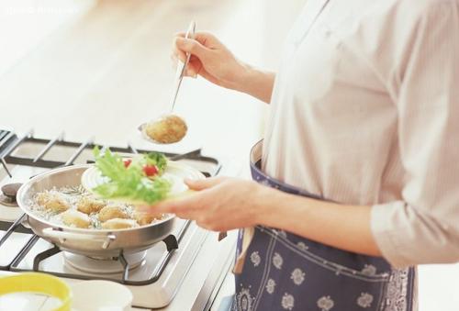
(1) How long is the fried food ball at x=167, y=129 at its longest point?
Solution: 0.08 metres
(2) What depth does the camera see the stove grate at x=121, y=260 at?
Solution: 2.23 metres
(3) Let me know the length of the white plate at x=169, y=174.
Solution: 0.21 metres
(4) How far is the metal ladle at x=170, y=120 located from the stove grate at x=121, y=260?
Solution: 0.28 metres
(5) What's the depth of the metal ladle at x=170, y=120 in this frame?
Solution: 2.35 metres
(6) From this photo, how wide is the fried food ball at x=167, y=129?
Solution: 0.05 metres
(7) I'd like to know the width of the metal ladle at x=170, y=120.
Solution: 0.08 metres
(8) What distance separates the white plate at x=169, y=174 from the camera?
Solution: 2.28 metres
